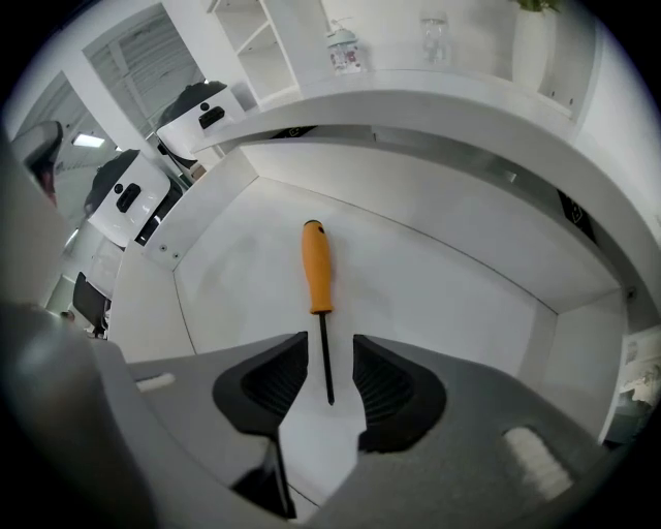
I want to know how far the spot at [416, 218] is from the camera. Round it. Roughly 14 cm.
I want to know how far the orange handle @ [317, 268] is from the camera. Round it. Roughly 14 cm.
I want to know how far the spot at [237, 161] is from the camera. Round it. Roughly 25 cm.
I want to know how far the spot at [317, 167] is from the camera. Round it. Roughly 17 cm.
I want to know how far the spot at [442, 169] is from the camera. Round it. Roughly 9 cm.
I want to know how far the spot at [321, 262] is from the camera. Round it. Roughly 15 cm.
